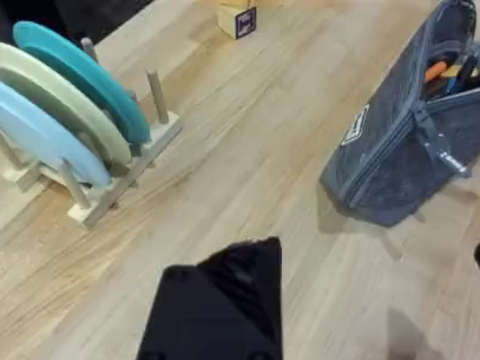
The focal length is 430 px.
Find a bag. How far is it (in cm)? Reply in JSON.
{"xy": [416, 137], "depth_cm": 31.2}
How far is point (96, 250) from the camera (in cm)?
33.0
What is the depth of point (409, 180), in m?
0.337
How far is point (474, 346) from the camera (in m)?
0.315
